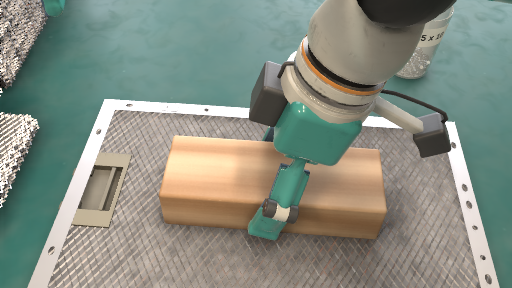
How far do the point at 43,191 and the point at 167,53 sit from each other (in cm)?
23.4

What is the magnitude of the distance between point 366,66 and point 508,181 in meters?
0.285

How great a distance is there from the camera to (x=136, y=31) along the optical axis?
2.119ft

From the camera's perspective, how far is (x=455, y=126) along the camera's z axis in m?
0.527

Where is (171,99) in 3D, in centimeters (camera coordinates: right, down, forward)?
(-9.7, -5.1, 56.1)

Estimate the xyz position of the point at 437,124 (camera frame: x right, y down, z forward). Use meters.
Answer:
(0.134, -0.014, 0.362)

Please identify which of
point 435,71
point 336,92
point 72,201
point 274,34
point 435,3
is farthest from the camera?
point 274,34

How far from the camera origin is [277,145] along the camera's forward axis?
35.1 centimetres

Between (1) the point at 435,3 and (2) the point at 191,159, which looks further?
(2) the point at 191,159

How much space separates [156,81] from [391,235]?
318mm

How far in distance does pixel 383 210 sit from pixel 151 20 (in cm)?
42.2

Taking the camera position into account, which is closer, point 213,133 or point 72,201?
point 72,201

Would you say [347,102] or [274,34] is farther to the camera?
[274,34]

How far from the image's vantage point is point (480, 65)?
2.009ft

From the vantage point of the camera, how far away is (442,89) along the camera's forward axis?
581 mm

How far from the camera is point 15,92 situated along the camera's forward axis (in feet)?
1.848

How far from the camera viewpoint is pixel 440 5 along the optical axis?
0.263m

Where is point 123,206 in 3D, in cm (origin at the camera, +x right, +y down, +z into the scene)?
(-12.3, 5.8, 45.4)

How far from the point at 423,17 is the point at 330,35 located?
5.2 cm

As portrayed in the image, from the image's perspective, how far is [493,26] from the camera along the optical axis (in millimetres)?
669

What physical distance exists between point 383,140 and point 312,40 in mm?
240

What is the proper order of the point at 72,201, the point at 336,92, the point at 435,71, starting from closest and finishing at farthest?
the point at 336,92, the point at 72,201, the point at 435,71

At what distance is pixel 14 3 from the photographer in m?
0.573
